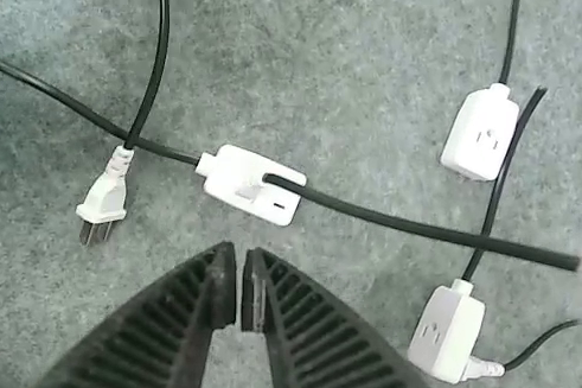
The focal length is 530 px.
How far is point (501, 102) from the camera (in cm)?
31.9
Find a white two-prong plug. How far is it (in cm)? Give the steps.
Position in the image: (101, 208)
Endpoints: (81, 241), (127, 171)
Span in the image = sqrt((127 - 81)^2 + (241 - 171)^2) = 84 px
Real span: about 4.3 cm
Distance = focal length * real span / span in the image = 530 * 4.3 / 84 = 27.1 cm
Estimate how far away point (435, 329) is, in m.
0.309
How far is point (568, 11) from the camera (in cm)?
35.6
